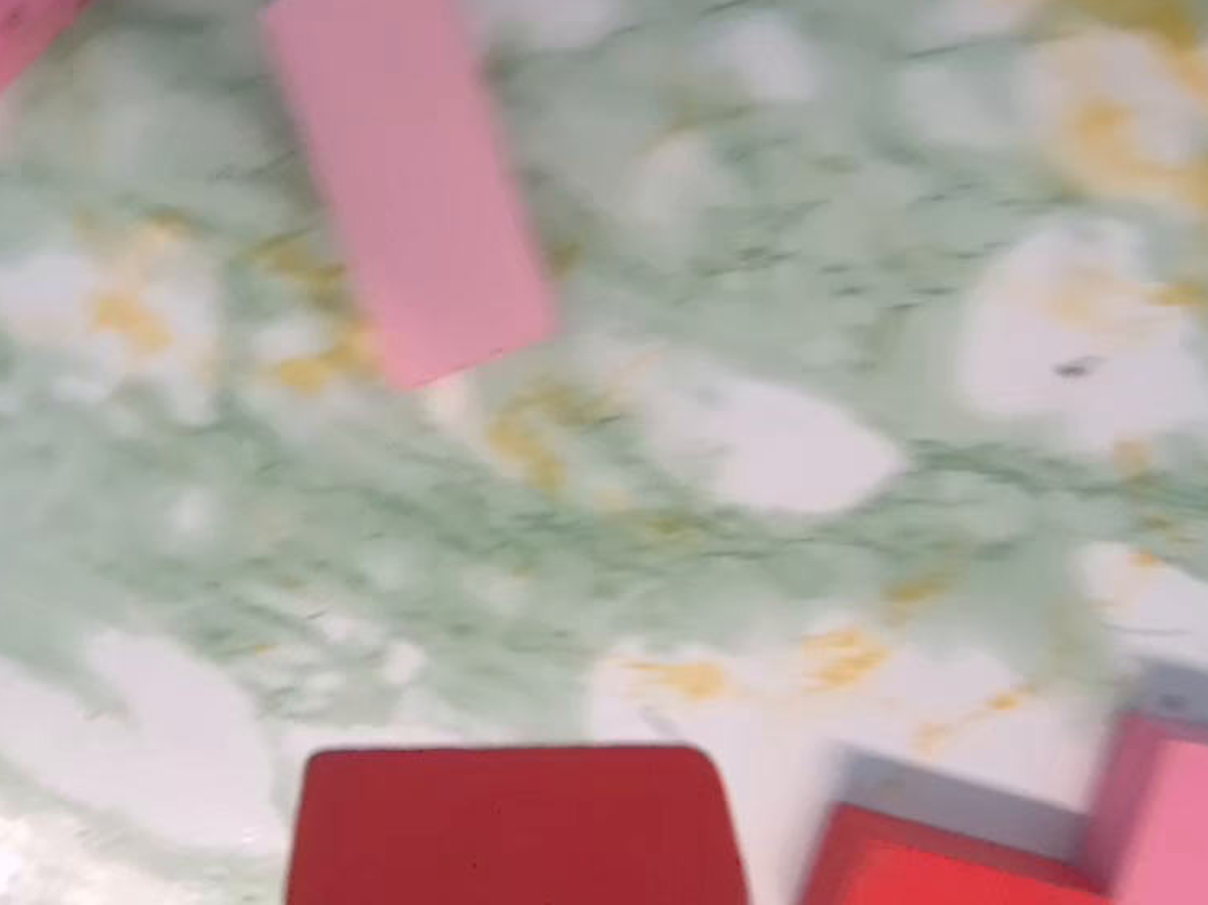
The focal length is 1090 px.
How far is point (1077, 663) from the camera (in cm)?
23.3
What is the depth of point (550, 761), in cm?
8.0
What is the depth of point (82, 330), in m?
0.181
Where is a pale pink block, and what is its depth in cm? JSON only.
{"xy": [1179, 806], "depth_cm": 23.3}
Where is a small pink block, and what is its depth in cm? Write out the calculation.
Position in the image: (366, 34)
Edges: (326, 197), (500, 139)
Apparent span = √((500 - 326)² + (197 - 139)²) = 183 px
Physical span ≈ 2.9 cm
Distance from the camera = focal length · physical span / apparent span = 1090 · 2.9 / 183 = 17.3 cm
